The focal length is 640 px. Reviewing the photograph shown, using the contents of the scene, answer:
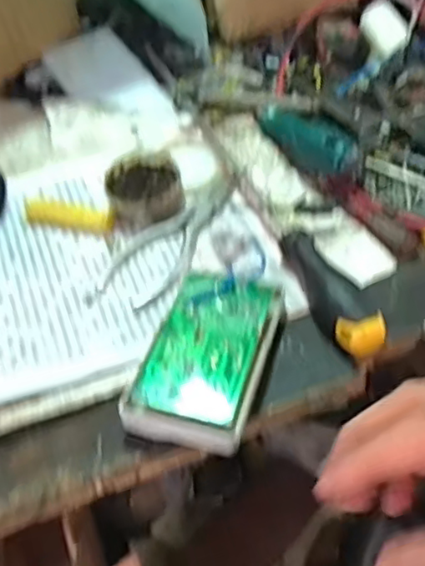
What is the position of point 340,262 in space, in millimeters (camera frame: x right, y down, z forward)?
(86, -13, 431)

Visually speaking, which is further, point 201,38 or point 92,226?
point 201,38

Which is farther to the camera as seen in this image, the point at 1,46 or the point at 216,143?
the point at 1,46

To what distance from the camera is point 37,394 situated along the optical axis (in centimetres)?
35.4

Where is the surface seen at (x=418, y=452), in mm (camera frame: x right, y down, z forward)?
(82, 68, 251)

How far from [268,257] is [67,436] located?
0.580 feet

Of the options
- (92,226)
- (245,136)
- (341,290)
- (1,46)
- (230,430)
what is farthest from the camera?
(1,46)

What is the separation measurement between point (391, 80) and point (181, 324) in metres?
0.316

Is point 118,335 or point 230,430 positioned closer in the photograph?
point 230,430

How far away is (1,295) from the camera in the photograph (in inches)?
16.41

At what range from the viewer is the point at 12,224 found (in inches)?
18.31

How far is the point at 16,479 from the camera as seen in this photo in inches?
12.67

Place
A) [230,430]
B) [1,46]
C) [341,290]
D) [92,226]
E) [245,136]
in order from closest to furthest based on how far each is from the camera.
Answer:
[230,430] < [341,290] < [92,226] < [245,136] < [1,46]

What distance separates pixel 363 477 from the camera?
25.6 centimetres

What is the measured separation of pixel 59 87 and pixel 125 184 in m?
0.163

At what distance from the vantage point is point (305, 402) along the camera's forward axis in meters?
0.353

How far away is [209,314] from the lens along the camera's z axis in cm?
36.4

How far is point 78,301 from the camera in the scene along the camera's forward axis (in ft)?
1.333

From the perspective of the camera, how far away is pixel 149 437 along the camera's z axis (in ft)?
1.073

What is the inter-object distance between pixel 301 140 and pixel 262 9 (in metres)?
0.181

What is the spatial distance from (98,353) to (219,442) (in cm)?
9.9

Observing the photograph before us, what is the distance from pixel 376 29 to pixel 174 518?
0.452m

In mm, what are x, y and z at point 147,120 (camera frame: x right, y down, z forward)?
(-53, -132, 529)
